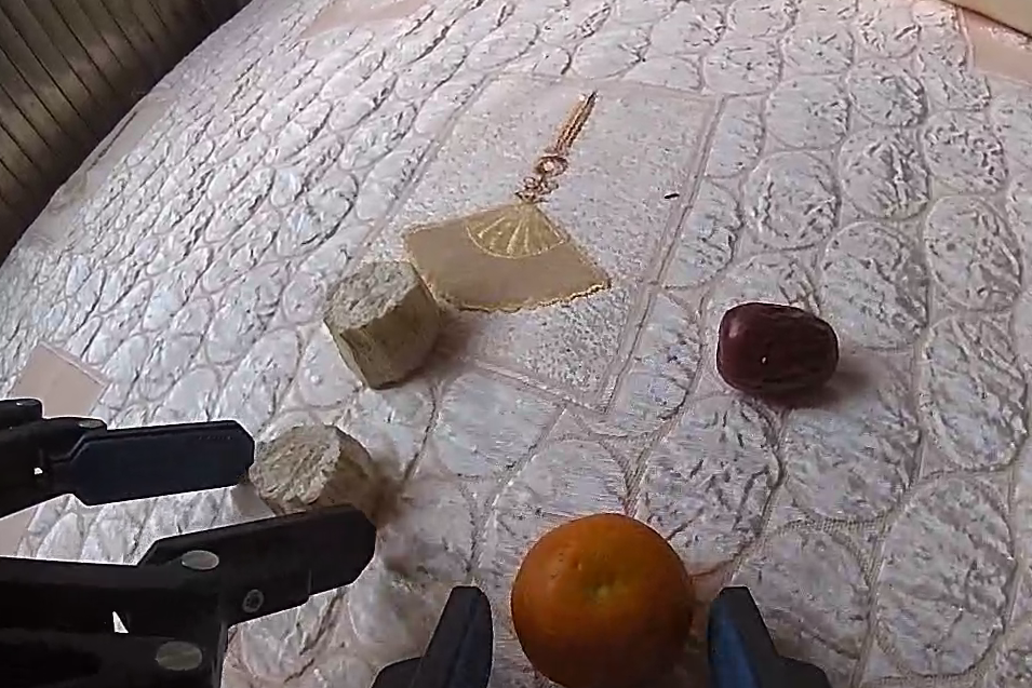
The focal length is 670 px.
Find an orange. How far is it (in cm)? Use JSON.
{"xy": [602, 602], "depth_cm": 11.2}
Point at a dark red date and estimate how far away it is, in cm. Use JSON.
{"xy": [775, 353], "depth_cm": 14.0}
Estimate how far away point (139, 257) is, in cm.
25.8
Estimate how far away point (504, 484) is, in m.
0.158
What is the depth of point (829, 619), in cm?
12.6
